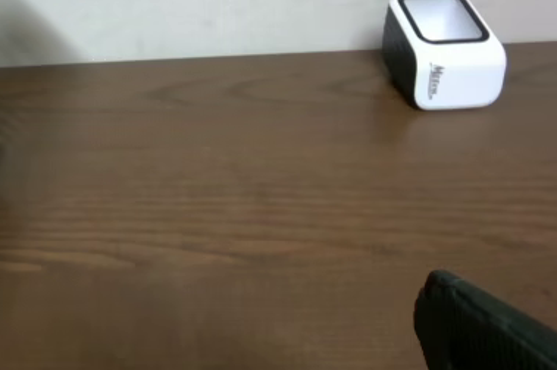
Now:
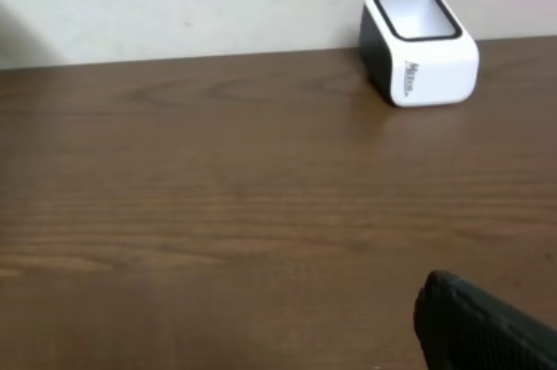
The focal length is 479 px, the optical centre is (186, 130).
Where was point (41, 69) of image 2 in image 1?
[63, 66]
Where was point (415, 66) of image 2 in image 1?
[440, 69]
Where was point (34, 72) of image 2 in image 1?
[56, 69]
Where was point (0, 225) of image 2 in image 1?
[23, 220]
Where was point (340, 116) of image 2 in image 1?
[362, 118]
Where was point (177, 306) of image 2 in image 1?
[198, 305]
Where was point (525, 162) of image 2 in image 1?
[553, 168]
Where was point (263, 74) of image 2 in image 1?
[284, 74]
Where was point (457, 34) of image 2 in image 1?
[484, 37]
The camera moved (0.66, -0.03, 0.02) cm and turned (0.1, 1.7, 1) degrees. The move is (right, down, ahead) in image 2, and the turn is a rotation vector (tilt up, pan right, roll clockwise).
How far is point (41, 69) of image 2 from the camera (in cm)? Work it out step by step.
In image 1: (63, 66)
Lens distortion: small
With the camera's turn undone = (63, 66) rotated by (-0.1, -1.7, -1) degrees = (47, 69)
Disparity in x = 47 - 41 = 6 px, too small to triangulate
Estimated depth ≈ 60.4 cm
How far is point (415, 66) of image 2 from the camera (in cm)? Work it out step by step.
In image 1: (440, 69)
Lens distortion: small
With the camera's turn undone = (440, 69) rotated by (-0.1, -1.7, -1) degrees = (421, 67)
Disparity in x = 421 - 415 = 6 px, too small to triangulate
Estimated depth ≈ 45.6 cm
